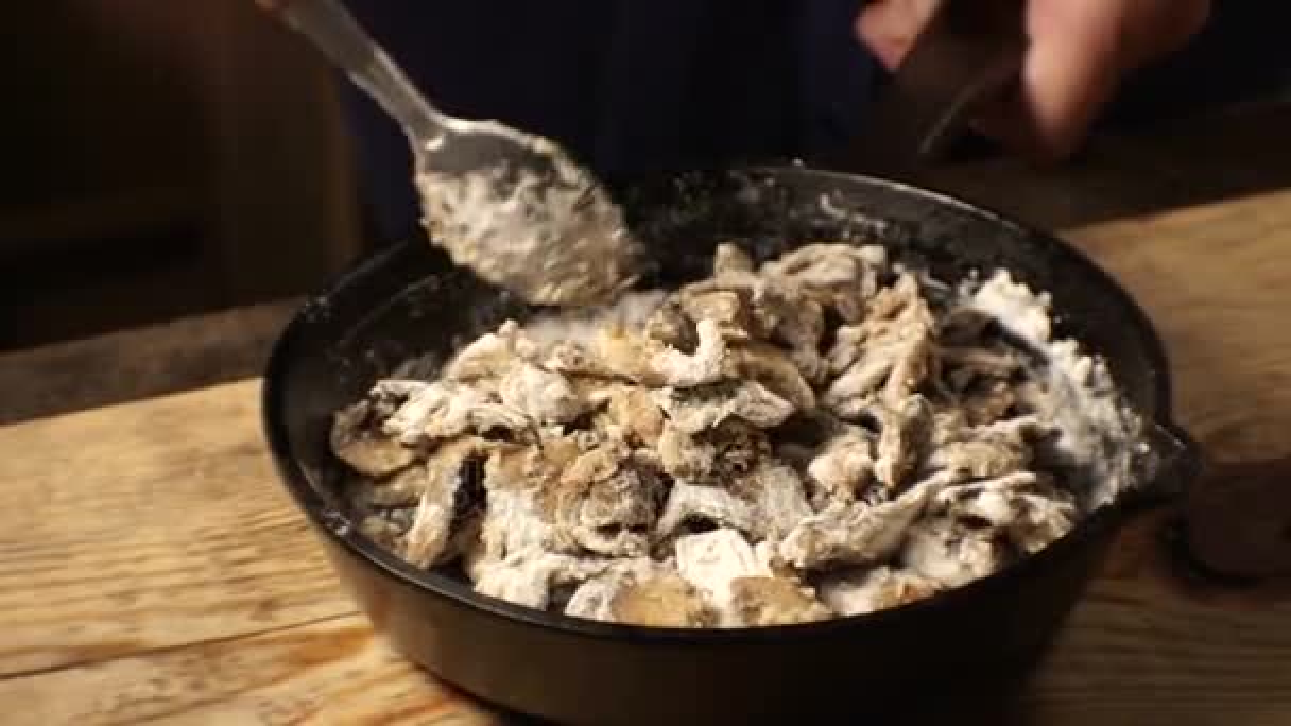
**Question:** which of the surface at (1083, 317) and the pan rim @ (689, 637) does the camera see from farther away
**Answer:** The surface at (1083, 317)

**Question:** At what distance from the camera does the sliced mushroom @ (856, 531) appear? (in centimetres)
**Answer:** Approximately 73.5 cm

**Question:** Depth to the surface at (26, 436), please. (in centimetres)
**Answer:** Approximately 88.3 cm

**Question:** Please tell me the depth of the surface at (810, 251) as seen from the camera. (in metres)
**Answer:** Approximately 0.875 m

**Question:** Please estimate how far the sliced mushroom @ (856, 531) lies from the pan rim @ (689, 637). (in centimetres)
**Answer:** Approximately 7.8 cm

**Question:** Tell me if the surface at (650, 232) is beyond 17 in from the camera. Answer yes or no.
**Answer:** Yes

